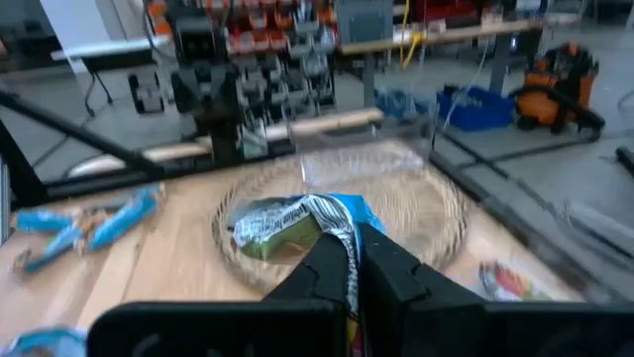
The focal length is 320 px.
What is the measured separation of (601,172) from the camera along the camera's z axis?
6.439 feet

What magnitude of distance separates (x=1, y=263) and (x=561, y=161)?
2668 mm

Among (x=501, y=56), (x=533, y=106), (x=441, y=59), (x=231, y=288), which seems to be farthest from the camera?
(x=441, y=59)

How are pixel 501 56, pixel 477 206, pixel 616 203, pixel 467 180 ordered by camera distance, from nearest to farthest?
pixel 477 206 < pixel 467 180 < pixel 616 203 < pixel 501 56

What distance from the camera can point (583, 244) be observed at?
1.028ft

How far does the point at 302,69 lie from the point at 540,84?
5.890ft

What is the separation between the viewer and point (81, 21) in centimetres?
447.0

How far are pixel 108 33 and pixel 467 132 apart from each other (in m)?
5.04

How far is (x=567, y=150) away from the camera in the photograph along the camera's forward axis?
222.9 cm

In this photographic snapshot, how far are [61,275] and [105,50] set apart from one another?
518.8 cm

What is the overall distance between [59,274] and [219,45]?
0.38m

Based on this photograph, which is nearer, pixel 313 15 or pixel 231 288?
pixel 231 288

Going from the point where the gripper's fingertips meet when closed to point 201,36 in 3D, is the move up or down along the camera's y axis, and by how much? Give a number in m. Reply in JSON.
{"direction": "up", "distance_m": 0.213}

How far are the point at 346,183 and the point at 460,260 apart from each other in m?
0.22

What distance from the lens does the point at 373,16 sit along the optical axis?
2232 mm

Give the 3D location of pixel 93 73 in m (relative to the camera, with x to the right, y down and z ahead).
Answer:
(-3.110, -1.483, 4.392)

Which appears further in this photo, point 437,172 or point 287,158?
point 287,158

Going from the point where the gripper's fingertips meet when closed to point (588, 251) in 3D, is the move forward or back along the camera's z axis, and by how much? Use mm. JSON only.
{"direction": "forward", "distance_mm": 201}

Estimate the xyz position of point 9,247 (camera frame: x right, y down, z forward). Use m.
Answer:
(-0.487, 0.103, 0.502)

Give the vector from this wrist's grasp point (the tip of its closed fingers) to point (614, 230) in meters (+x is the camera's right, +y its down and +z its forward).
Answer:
(0.252, 0.025, 0.175)

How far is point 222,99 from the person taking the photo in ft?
1.41

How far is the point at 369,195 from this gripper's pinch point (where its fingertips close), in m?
0.41

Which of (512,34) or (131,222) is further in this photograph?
(512,34)

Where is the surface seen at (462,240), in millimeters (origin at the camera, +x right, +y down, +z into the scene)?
(180, 74, 405)

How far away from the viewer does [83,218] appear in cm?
52.6

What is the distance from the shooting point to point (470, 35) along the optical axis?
7.845 feet

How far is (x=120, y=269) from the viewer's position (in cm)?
43.4
